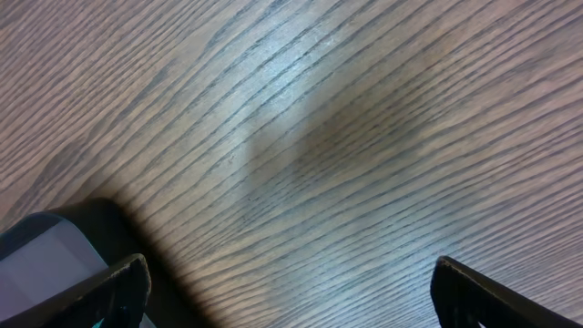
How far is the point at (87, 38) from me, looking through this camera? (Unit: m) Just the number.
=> 0.187
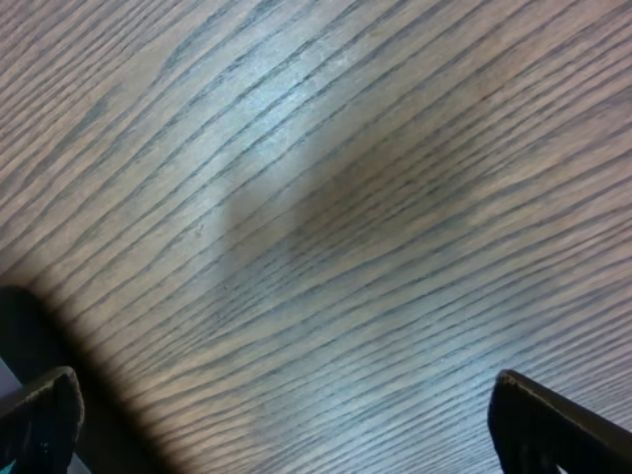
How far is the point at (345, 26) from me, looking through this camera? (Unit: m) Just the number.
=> 0.171
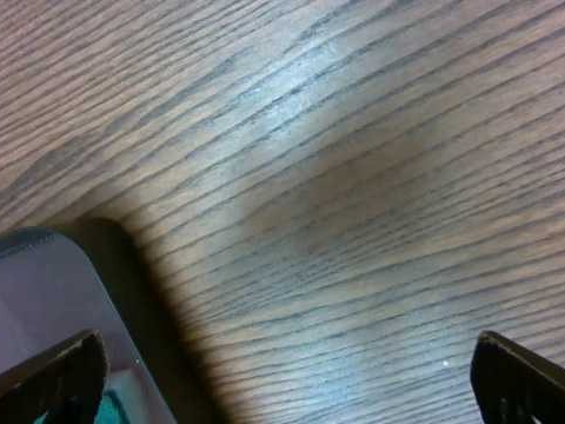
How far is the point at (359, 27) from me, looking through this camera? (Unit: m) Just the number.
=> 0.166
